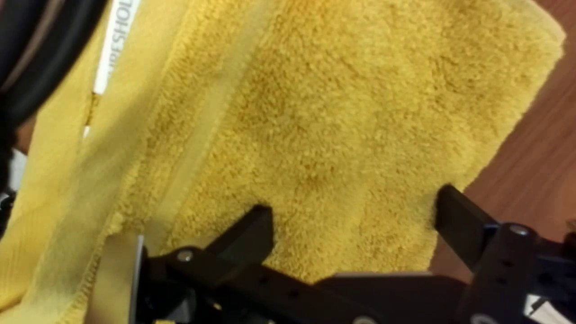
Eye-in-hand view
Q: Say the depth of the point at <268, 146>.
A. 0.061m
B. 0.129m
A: B.
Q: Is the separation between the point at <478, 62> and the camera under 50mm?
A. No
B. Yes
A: A.
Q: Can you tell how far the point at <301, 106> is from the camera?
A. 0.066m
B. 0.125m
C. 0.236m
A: B.
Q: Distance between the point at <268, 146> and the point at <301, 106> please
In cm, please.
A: 2.0cm
